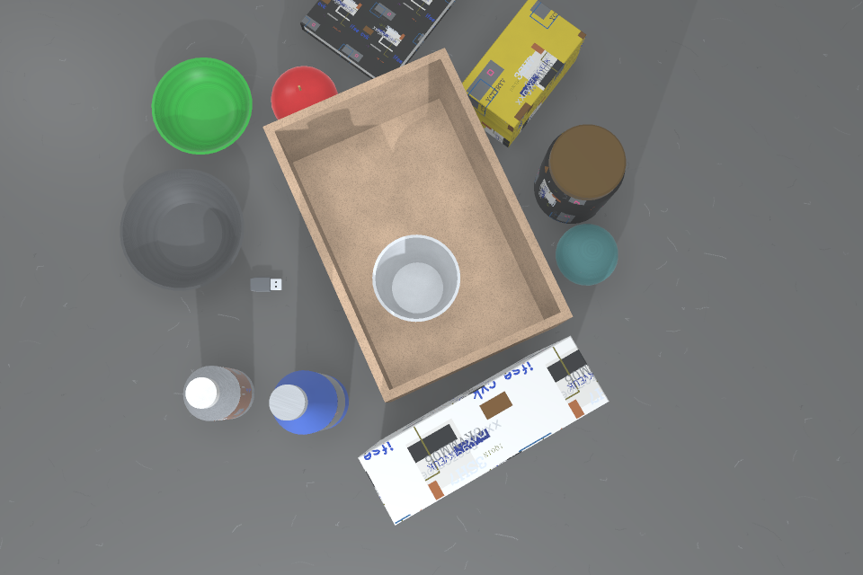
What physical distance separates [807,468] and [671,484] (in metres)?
0.149

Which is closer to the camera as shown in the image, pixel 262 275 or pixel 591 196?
pixel 591 196

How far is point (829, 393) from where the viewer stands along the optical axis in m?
0.963

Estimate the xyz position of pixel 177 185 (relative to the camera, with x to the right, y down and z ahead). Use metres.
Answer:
(-0.281, -0.113, 0.973)

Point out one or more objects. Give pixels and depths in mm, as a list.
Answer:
- box (521, 69): 933 mm
- USB stick (265, 284): 968 mm

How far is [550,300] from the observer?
88.0cm

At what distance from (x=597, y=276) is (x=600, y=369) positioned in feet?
0.362

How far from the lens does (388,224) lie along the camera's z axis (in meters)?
0.984

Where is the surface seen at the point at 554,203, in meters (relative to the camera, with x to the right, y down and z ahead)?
(0.129, -0.088, 0.925)

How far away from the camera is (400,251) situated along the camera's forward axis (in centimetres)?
92.5

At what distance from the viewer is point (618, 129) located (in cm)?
100.1

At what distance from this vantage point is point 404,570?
939mm

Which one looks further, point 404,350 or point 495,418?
point 404,350

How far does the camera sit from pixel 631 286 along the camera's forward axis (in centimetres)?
97.8

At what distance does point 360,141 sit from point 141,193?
9.71 inches

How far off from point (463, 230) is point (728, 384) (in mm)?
337

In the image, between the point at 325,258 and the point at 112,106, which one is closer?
the point at 325,258

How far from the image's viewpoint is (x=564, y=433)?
957 mm
